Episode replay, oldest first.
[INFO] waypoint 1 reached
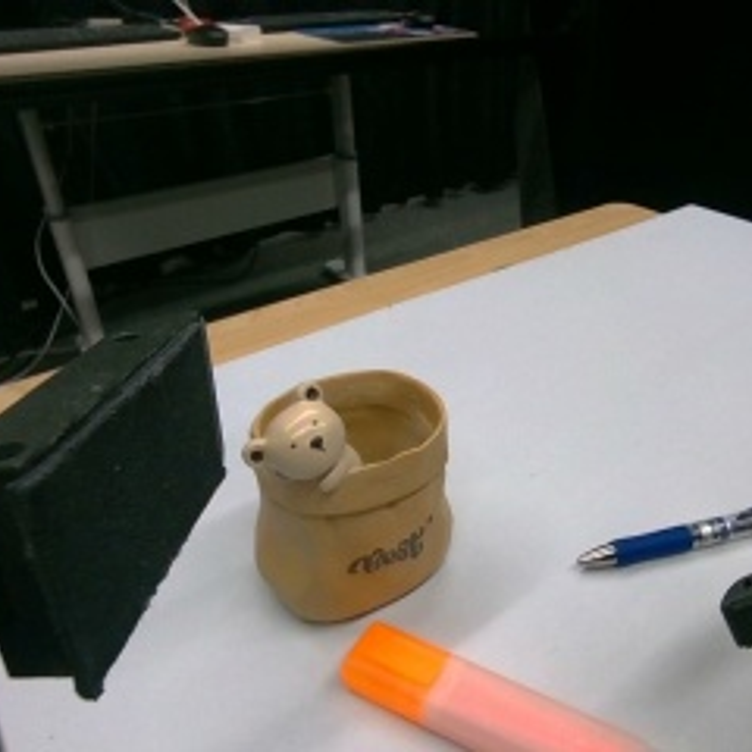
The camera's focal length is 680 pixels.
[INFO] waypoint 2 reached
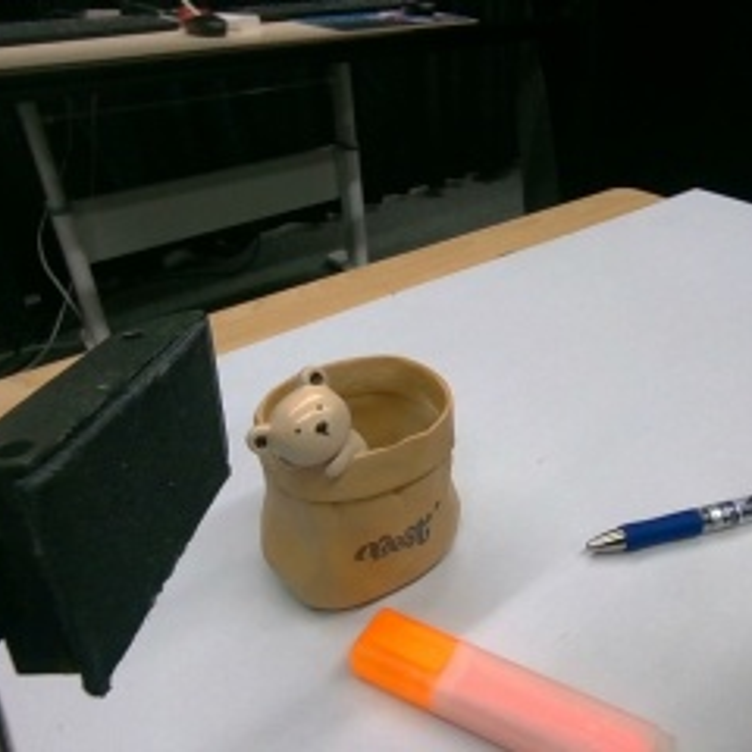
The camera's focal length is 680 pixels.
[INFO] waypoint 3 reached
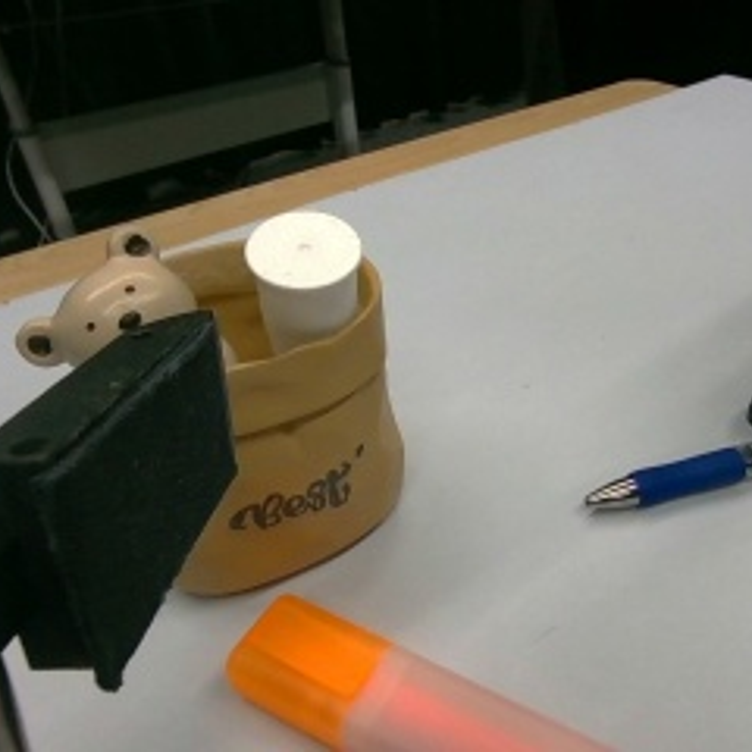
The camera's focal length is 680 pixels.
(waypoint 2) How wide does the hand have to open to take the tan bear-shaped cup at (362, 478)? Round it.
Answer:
about 3 inches
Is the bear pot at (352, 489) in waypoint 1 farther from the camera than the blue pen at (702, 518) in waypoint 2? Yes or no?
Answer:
no
